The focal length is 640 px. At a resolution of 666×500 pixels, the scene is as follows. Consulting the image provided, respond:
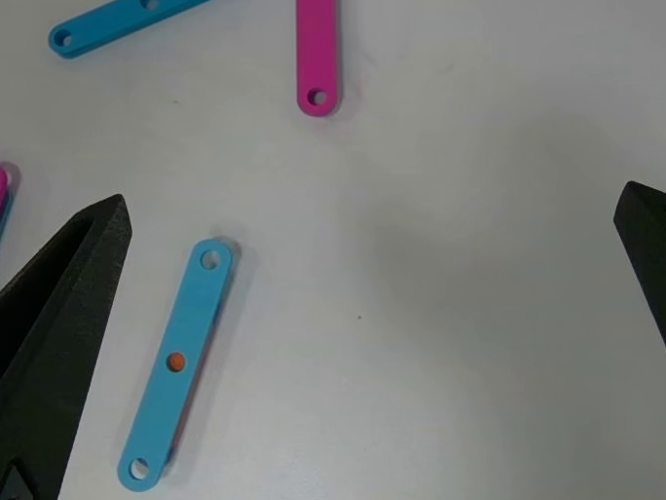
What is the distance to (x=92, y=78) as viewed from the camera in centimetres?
33.5

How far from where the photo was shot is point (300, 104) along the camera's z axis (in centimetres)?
30.7

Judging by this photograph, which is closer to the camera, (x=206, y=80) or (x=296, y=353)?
(x=296, y=353)

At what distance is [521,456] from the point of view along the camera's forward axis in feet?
0.94

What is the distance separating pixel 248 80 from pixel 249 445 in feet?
0.60

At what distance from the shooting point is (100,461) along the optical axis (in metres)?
0.30

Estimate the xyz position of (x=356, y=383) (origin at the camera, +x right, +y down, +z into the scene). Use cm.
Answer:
(1.1, 6.2, 29.7)

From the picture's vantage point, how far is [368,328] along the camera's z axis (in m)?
0.30

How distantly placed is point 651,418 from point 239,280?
198 mm

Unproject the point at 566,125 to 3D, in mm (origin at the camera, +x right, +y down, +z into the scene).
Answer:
(113, -60, 307)

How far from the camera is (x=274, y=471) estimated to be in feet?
0.96

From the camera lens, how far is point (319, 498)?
11.43 inches

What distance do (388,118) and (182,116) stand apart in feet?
0.35

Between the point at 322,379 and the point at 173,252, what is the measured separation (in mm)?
97

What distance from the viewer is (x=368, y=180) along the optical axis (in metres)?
0.31

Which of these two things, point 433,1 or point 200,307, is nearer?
point 200,307

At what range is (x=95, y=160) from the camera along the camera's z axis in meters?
0.33

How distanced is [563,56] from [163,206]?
213 mm

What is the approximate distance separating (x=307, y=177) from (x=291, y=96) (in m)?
0.04

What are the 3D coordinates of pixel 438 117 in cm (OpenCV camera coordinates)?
(5.2, -6.6, 31.3)
